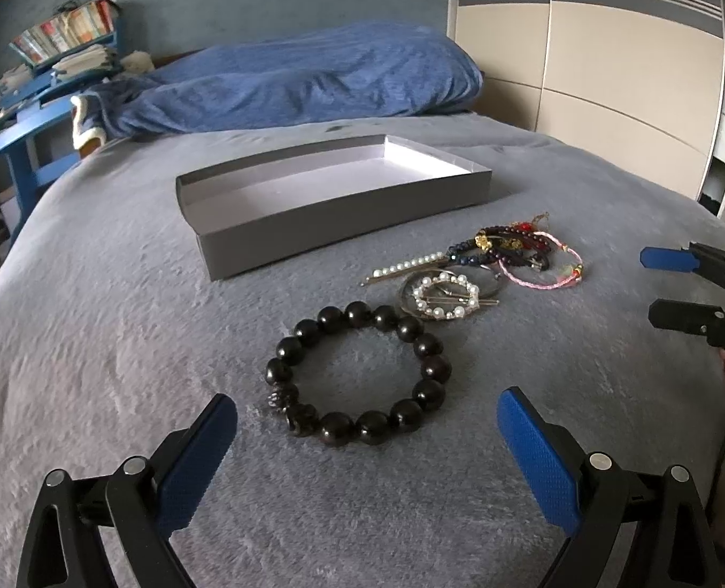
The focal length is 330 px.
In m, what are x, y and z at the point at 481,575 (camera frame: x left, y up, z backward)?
(-0.040, -0.095, -0.076)

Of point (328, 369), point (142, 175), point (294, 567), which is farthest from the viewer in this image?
point (142, 175)

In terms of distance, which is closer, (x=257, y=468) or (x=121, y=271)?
(x=257, y=468)

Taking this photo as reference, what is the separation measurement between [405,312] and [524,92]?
175.0cm

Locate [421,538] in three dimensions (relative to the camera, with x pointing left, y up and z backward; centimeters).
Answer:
(-2.0, -8.5, -9.0)

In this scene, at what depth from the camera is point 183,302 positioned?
0.20m

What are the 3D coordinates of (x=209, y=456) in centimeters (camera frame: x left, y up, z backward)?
(4.7, -4.9, -8.4)

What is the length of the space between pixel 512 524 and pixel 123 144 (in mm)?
1042

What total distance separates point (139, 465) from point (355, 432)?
0.08 meters

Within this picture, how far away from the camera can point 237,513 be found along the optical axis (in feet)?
0.32

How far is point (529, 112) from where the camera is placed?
4.429ft

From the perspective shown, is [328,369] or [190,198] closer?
[328,369]

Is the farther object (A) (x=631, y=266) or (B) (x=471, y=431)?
(A) (x=631, y=266)

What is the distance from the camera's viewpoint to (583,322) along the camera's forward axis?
17.9 centimetres

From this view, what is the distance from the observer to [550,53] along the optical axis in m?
1.06

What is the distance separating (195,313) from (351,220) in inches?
5.13

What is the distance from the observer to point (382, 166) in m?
0.41

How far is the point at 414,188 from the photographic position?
0.860ft

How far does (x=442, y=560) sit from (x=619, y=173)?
0.82m

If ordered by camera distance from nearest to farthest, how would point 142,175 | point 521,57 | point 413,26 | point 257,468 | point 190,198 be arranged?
point 257,468
point 190,198
point 142,175
point 413,26
point 521,57

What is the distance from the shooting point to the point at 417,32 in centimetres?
96.3

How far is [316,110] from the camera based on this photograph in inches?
35.51

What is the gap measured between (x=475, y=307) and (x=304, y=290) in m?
0.10
